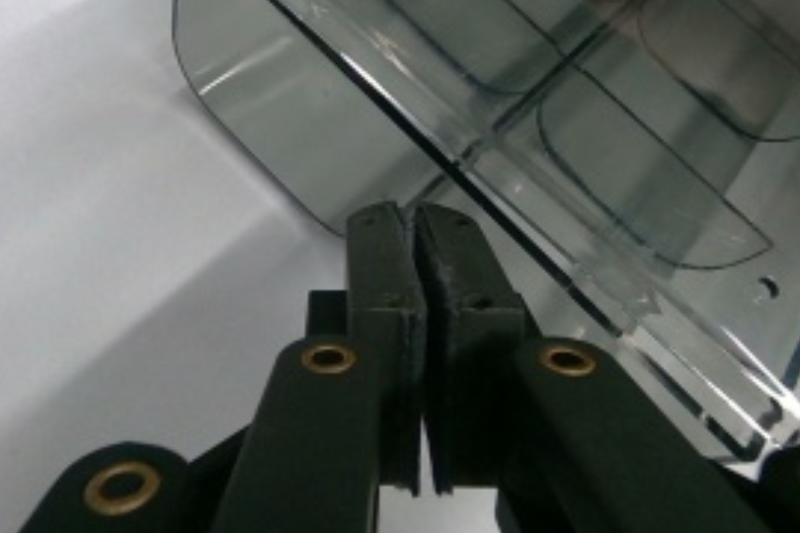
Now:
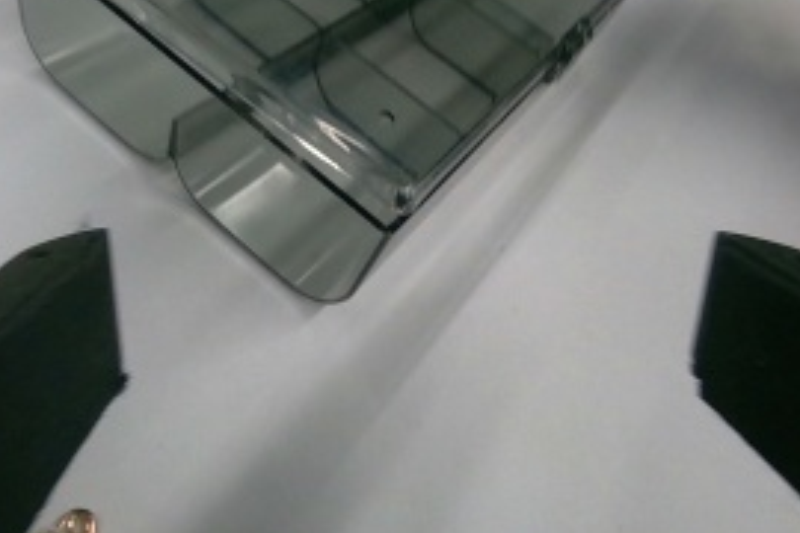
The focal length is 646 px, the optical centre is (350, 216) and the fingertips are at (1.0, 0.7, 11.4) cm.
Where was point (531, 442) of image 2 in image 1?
out of view
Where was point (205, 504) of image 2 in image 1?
out of view
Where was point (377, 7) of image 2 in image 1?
[606, 2]
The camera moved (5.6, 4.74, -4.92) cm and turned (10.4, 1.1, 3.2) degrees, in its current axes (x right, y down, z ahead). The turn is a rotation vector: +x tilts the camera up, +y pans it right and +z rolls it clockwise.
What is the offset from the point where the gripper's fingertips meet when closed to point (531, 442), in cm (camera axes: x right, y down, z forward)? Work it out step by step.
Match in image 1: out of view, so can't triangulate
Depth by eye ≈ 16.9 cm
Right of the camera = (x − centre x) × depth ÷ focal length = (531 − 350) × 16.9 ÷ 646 = 4.7 cm
Down from the camera = (y − centre y) × depth ÷ focal length = (442 − 216) × 16.9 ÷ 646 = 5.9 cm
From the fingertips = (right, down, depth) − fingertips = (4.7, 5.9, 16.9) − (1.0, 0.7, 11.4) = (3.7, 5.2, 5.5) cm
Between the fingers? no
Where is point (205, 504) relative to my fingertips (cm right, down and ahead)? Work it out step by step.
Match in image 1: out of view, so can't triangulate
Depth by eye ≈ 13.8 cm
Right of the camera = (x − centre x) × depth ÷ focal length = (205 − 350) × 13.8 ÷ 646 = -3.1 cm
Down from the camera = (y − centre y) × depth ÷ focal length = (504 − 216) × 13.8 ÷ 646 = 6.2 cm
From the fingertips = (right, down, depth) − fingertips = (-3.1, 6.2, 13.8) − (1.0, 0.7, 11.4) = (-4.1, 5.5, 2.4) cm
Between the fingers? no
